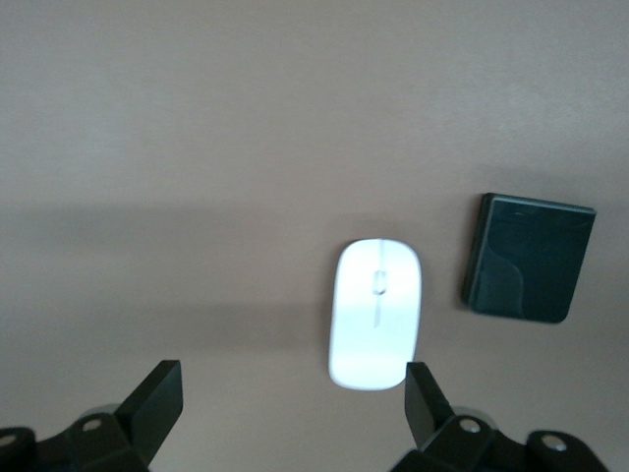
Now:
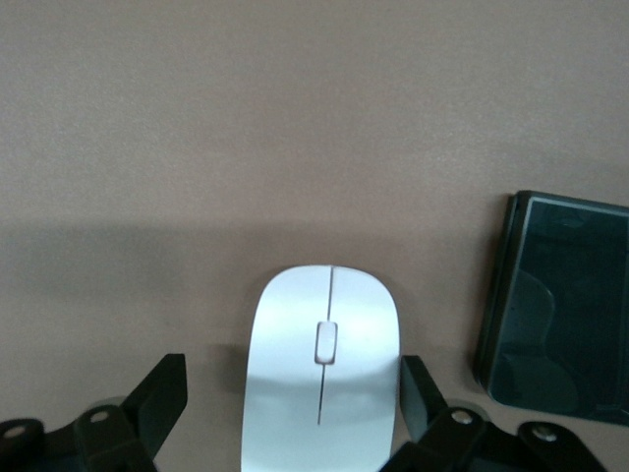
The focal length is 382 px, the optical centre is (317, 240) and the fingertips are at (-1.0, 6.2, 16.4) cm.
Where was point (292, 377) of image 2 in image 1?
[361, 302]
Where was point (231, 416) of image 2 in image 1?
[315, 335]
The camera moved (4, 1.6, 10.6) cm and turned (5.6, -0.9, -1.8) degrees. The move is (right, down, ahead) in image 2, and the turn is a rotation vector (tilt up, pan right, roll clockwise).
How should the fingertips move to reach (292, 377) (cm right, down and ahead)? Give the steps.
Same point in image 1: (361, 302)
Lens distortion: small
With the camera's turn undone = (361, 302) rotated by (-5.6, 0.9, 1.8) degrees = (365, 343)
Shift in x = 365 - 292 = 73 px
Pixels from centre = 365 - 317 = 48 px
Depth = (focal length * move right - pixels from centre * move ahead) / shift = (382 * 4 - 48 * 10.6) / 73 = (1528 - 508.8) / 73 = 1019.2 / 73 = 14.0 cm
Right of the camera = (x - centre x) * depth / focal length = (292 - 317) * 14.0 / 382 = -0.9 cm
Down from the camera = (y - centre y) * depth / focal length = (377 - 240) * 14.0 / 382 = 5.0 cm
Offset = (right, down, depth) - fingertips = (-0.9, 5.0, 14.0) - (-1.0, 6.2, 16.4) = (0.1, -1.2, -2.4) cm
Is that point where the fingertips would close? maybe
